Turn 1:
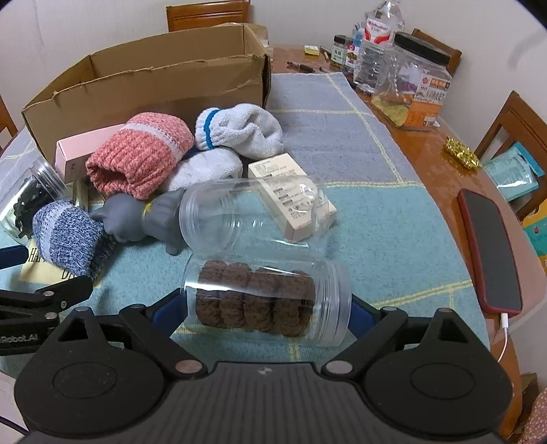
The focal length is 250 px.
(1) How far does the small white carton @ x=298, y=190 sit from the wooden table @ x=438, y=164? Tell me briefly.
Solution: I get 244 mm.
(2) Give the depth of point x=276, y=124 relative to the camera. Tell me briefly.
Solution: Roughly 223 mm.
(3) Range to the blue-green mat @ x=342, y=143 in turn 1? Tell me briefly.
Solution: About 287 mm from the camera.
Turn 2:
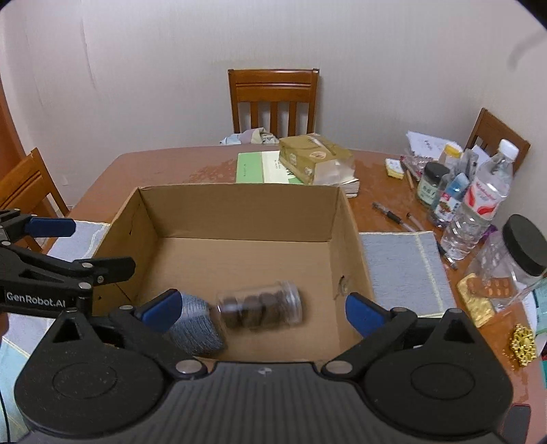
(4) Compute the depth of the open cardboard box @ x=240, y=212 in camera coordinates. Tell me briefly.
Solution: Roughly 356 mm.
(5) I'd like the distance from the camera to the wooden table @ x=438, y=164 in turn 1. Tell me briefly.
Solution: Approximately 290 mm.
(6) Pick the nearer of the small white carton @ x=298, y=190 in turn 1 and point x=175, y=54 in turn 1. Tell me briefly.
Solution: That would be the small white carton @ x=298, y=190 in turn 1.
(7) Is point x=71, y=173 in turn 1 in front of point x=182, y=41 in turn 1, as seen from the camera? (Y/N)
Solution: Y
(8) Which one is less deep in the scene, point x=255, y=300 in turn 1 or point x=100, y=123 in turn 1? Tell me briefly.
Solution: It's point x=255, y=300 in turn 1.
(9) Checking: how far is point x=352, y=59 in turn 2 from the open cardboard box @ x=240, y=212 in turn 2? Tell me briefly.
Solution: That's roughly 973 mm.
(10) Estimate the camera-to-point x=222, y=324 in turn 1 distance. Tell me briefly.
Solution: Somewhere near 116 mm.
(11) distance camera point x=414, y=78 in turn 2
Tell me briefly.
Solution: 857 mm.
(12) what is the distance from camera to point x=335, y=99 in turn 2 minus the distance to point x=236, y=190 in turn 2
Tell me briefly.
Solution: Something like 675 mm.
